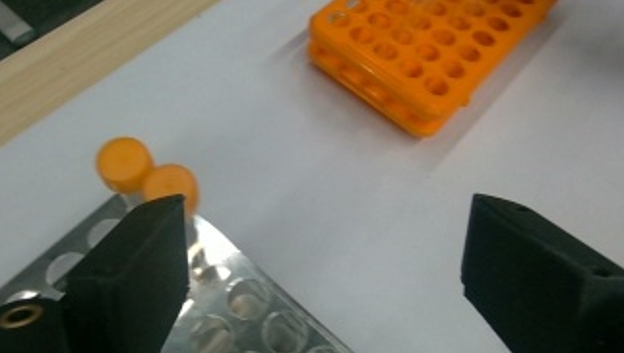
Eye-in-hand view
range to pixel [371, 41] - 12 inches.
range to pixel [516, 70] - 15 inches.
range to pixel [355, 340] - 10 inches.
